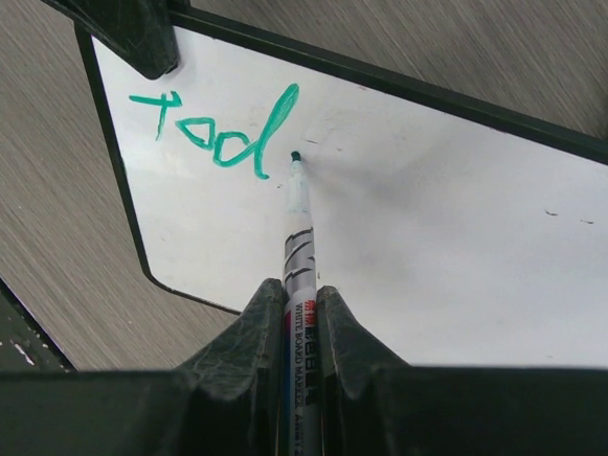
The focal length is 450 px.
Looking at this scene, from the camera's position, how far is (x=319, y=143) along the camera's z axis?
16.9 cm

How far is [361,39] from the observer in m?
0.309

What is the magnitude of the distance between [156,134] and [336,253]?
98 millimetres

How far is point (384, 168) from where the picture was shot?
17.0cm

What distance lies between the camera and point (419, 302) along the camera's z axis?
0.774 feet

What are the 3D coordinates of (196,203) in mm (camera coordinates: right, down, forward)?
(-52, -12, 222)

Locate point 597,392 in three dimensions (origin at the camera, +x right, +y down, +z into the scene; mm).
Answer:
(22, 12, 33)

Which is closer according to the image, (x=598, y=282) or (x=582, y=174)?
(x=582, y=174)

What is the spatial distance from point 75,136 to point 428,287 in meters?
0.264

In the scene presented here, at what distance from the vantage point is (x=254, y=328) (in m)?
0.102

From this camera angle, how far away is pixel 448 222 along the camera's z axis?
0.600 feet

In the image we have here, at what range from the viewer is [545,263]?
0.184 meters

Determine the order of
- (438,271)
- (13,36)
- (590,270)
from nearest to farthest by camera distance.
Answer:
(590,270), (438,271), (13,36)

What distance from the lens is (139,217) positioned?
0.248 m

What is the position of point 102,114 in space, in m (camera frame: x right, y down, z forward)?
(-0.084, -0.047, 0.190)

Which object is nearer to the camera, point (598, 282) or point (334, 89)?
point (334, 89)

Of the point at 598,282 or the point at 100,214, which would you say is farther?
the point at 100,214

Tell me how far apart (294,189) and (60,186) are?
0.799ft

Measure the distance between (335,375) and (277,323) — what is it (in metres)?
0.038

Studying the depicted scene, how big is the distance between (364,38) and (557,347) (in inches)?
8.90

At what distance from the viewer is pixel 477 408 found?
1.28 inches

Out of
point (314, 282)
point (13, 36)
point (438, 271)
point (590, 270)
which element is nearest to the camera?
point (314, 282)

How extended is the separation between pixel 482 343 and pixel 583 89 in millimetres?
193
